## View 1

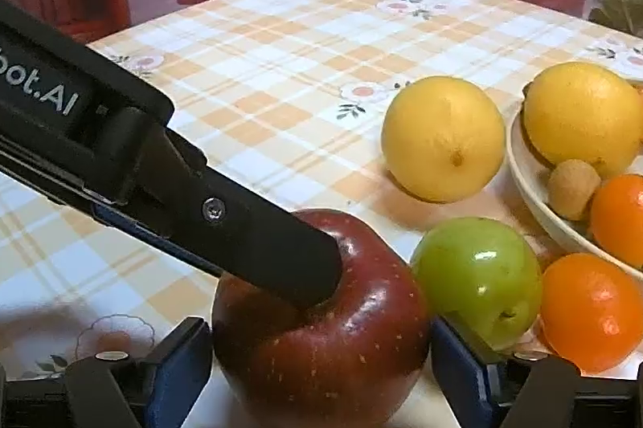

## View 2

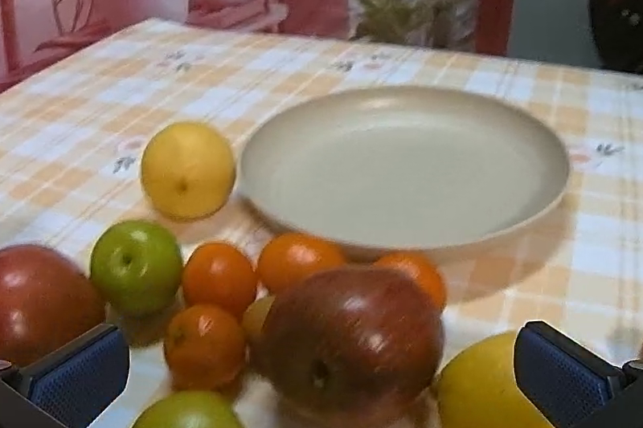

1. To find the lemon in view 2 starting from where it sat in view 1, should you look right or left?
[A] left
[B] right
A
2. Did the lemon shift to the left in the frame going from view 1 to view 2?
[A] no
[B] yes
B
